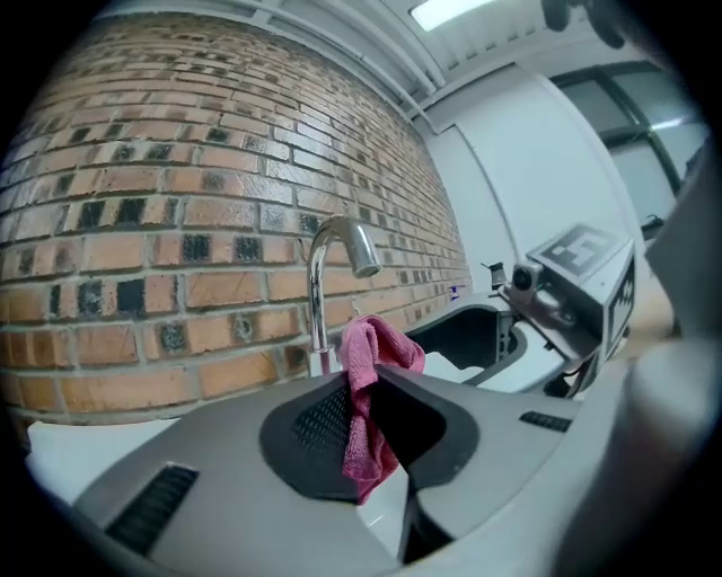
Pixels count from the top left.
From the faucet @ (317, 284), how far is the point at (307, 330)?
108 mm

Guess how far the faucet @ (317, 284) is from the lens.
227 mm

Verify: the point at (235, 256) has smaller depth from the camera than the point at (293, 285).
yep

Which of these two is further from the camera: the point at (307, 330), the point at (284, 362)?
the point at (307, 330)

